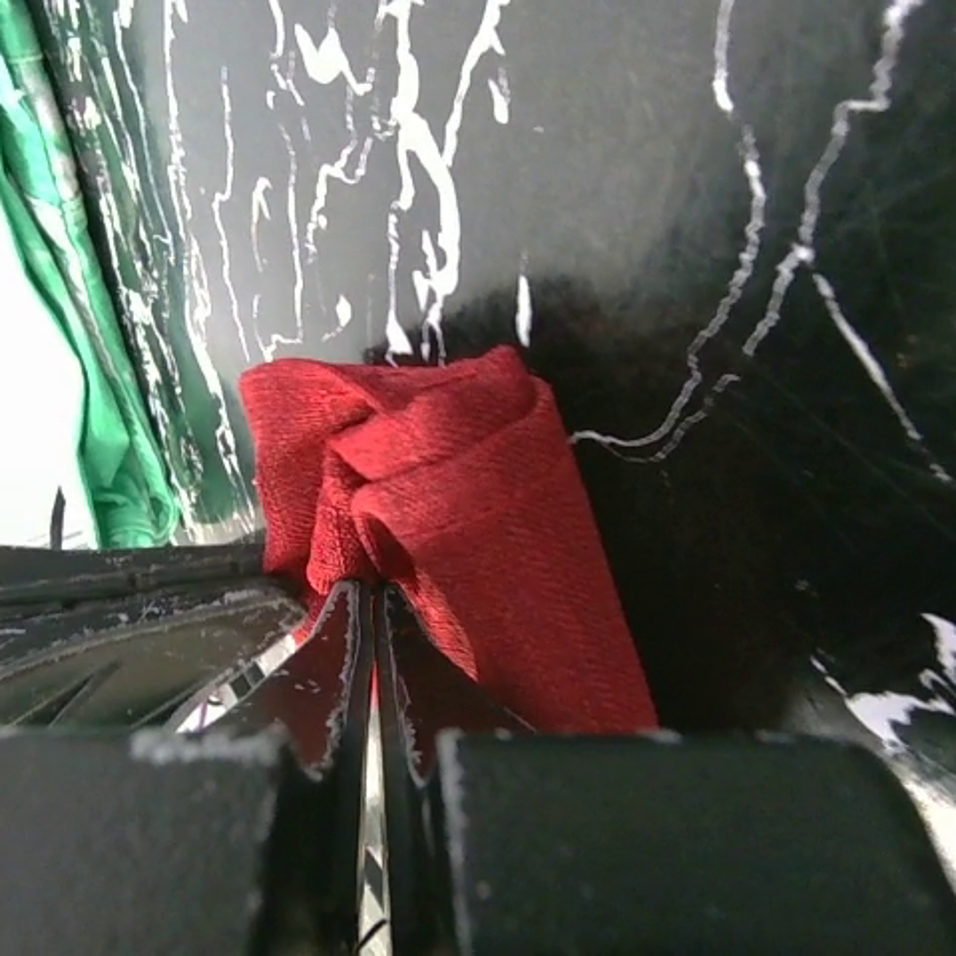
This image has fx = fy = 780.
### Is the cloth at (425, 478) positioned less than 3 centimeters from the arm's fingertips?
no

